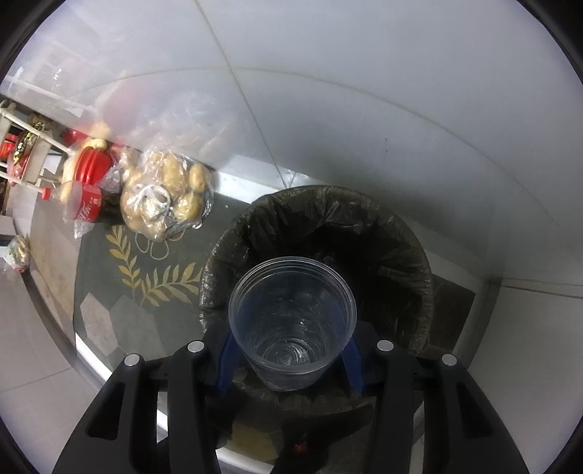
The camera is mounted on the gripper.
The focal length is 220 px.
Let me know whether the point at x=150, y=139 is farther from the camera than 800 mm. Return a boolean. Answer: false
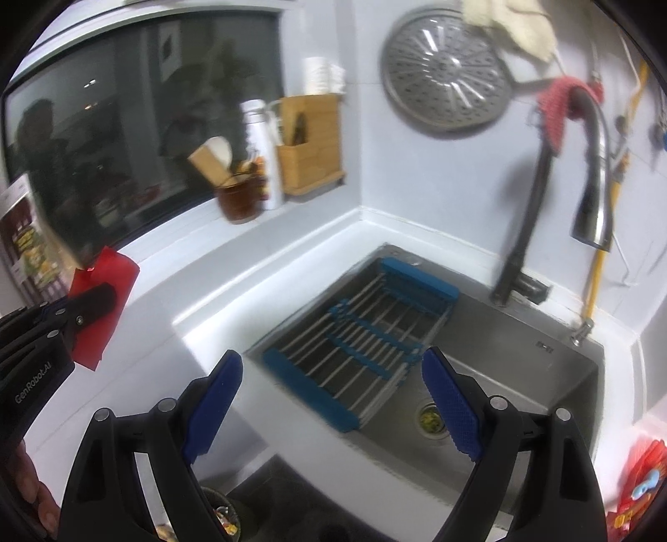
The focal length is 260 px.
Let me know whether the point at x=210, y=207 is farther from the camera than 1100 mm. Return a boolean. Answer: false
